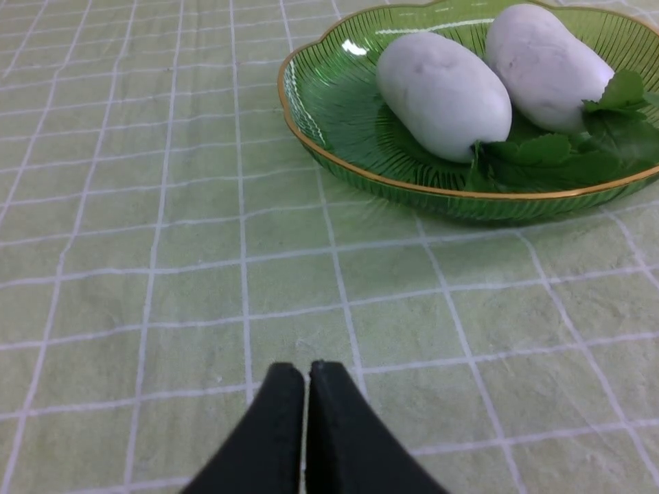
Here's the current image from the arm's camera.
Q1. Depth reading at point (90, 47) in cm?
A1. Roughly 54 cm from the viewpoint.

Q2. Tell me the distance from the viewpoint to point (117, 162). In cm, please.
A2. About 40 cm from the camera.

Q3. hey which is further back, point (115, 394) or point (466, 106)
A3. I think point (466, 106).

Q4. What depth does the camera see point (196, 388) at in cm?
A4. It's roughly 26 cm from the lens.

